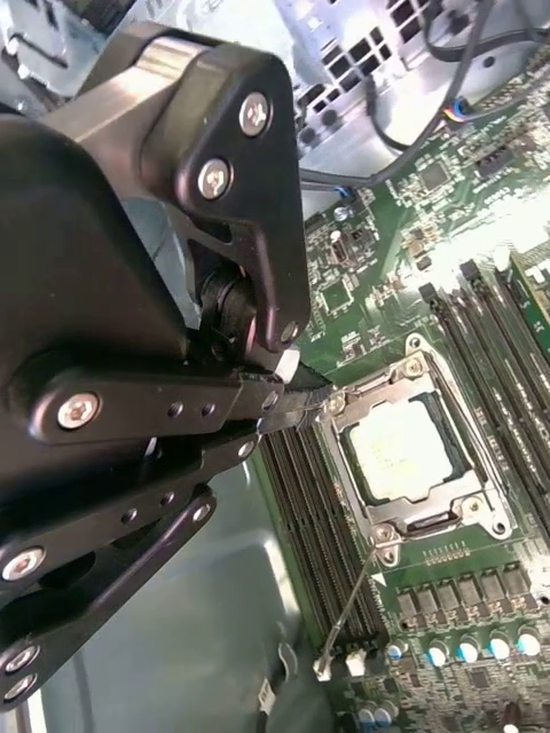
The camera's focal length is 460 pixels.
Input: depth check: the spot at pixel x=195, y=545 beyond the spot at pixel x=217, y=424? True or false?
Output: true
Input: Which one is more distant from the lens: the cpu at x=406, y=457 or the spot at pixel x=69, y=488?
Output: the cpu at x=406, y=457
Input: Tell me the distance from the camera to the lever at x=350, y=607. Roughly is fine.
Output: about 24cm
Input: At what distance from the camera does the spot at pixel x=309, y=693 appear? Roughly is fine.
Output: about 23cm
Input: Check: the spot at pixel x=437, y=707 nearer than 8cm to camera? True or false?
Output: false
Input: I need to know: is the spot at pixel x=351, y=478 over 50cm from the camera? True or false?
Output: false
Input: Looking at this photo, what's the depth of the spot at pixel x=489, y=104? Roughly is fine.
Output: about 22cm
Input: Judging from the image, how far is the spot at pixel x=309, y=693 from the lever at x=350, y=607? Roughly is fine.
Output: about 5cm
